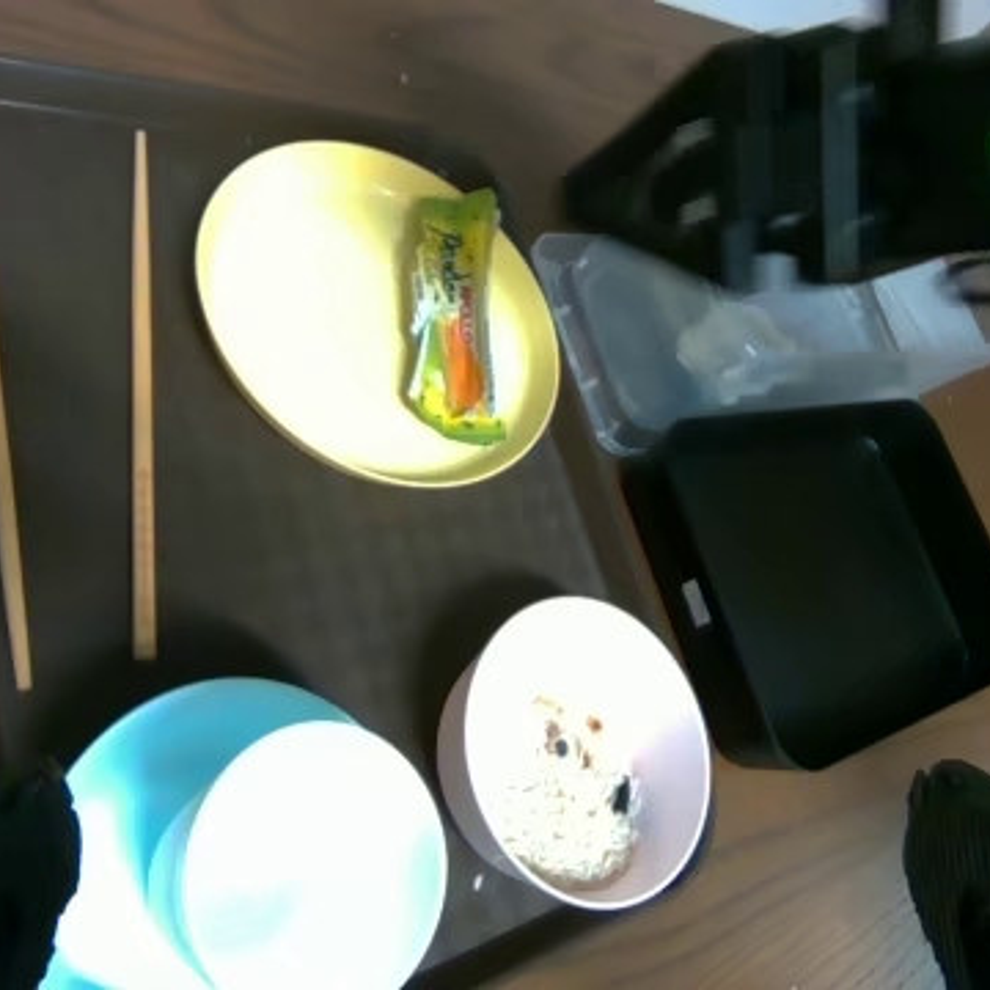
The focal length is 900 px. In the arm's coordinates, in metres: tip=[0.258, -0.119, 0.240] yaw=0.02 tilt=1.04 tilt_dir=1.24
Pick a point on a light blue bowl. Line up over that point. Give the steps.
Light blue bowl: pixel (262, 837)
Spot straight below the gripper: (105, 904)
Error right in the image: about 0.027 m
Error up in the image: about 0.015 m
Image right, in the arm's axes = (cos(yaw), sin(yaw)) = (cos(0.02), sin(0.02)) = (1.000, 0.020)
Image up, in the arm's axes = (-sin(yaw), cos(yaw)) = (-0.020, 1.000)
Move = error right * image right + error up * image up = 0.027 * (1.000, 0.020) + 0.015 * (-0.020, 1.000) = (0.027, 0.016) m
Target = tip + move = (0.258, -0.119) + (0.027, 0.016) = (0.285, -0.103) m
Distance to move = sqrt(0.027^2 + 0.016^2) = 0.031 m
Already lined up (within 0.02 m)? 0.031 >= 0.02, so no
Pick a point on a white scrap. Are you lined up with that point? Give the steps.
White scrap: pixel (727, 342)
Spot straight below the gripper: (105, 904)
Error right in the image: about 0.228 m
Error up in the image: about 0.257 m
Image right, in the arm's axes = (cos(yaw), sin(yaw)) = (cos(0.02), sin(0.02)) = (1.000, 0.020)
Image up, in the arm's axes = (-sin(yaw), cos(yaw)) = (-0.020, 1.000)
Move = error right * image right + error up * image up = 0.228 * (1.000, 0.020) + 0.257 * (-0.020, 1.000) = (0.223, 0.262) m
Target = tip + move = (0.258, -0.119) + (0.223, 0.262) = (0.481, 0.143) m
Distance to move = sqrt(0.223^2 + 0.262^2) = 0.344 m
Lined up (within 0.02 m)? 0.344 >= 0.02, so no
